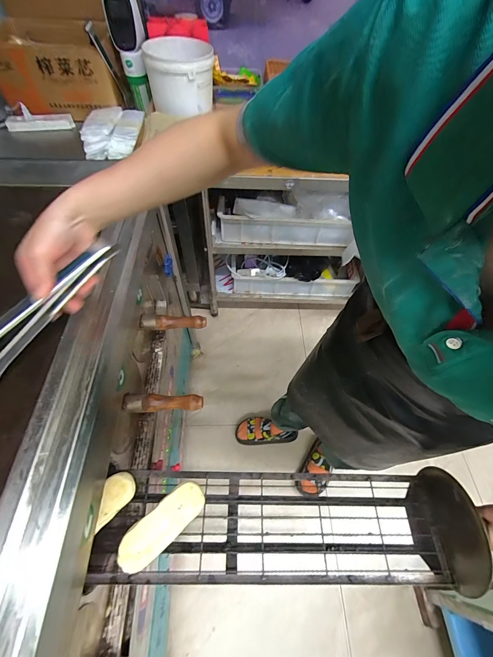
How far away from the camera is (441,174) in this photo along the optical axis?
0.188 m

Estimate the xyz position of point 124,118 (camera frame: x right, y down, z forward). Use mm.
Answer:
(-417, -718, 984)

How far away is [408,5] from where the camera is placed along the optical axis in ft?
0.538

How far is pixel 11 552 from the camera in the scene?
273 millimetres

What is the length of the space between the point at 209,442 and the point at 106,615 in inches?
28.29

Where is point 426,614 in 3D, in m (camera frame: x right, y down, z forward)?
(0.587, 0.932, 0.936)

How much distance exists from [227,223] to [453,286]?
0.979m

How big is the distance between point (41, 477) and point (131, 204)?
0.334 m

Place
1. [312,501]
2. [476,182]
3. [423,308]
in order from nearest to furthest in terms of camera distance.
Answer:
[476,182]
[423,308]
[312,501]

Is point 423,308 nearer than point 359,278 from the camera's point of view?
Yes

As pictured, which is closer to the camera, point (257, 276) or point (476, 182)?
point (476, 182)

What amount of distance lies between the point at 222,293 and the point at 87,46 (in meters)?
0.969

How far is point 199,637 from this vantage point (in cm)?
89.9

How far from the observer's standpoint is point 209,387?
1.334 metres

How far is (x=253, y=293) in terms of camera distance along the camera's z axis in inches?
56.53

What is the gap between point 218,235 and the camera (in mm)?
1198

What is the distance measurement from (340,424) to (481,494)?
915 mm

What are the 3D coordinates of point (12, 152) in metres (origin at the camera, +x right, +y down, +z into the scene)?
(-0.894, -0.676, 1.101)

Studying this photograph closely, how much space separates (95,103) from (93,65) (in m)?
0.135

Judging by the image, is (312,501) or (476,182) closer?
(476,182)

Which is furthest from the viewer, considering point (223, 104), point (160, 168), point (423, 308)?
point (223, 104)

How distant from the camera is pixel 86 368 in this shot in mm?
378

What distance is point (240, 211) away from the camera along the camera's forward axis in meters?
1.131
